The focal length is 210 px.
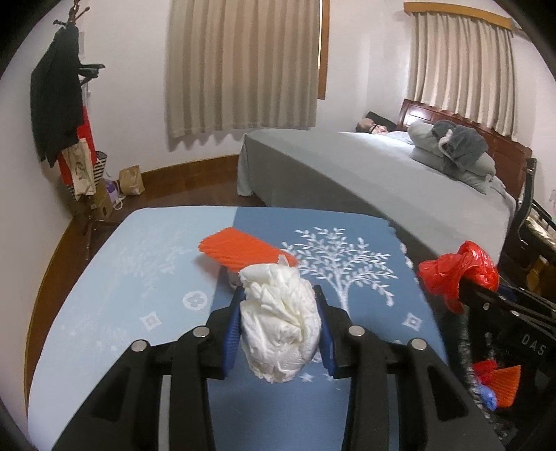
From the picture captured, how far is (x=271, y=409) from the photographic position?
0.154 m

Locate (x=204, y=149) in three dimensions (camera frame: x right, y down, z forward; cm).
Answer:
(-71.0, -83.9, 185.3)

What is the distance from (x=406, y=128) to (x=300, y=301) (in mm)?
2918

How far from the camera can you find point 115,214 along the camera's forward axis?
1.369 m

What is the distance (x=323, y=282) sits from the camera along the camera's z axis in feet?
0.955

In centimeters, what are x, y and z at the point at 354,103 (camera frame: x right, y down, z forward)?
(103.1, -177.8, 230.0)

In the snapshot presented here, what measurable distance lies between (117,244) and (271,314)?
15.48 inches

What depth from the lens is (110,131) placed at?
50.00 inches

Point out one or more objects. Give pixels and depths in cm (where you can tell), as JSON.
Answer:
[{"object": "orange ridged wrapper", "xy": [240, 247], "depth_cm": 26.9}, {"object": "blue tablecloth", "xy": [139, 277], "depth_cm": 27.4}, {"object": "grey bed", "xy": [347, 167], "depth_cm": 86.9}, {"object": "crumpled white tissue wad", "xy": [280, 319], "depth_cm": 8.6}, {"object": "red bag", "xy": [451, 270], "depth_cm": 11.6}, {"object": "coat stand", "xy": [62, 104]}]

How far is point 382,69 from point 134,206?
343.0cm

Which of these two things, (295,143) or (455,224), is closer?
(455,224)

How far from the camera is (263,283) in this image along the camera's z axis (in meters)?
0.094

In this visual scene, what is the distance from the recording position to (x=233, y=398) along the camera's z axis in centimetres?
16.0

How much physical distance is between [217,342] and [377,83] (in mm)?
3337

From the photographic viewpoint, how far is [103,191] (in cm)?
123.1

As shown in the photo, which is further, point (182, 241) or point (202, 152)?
point (202, 152)

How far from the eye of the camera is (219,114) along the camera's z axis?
1676 mm
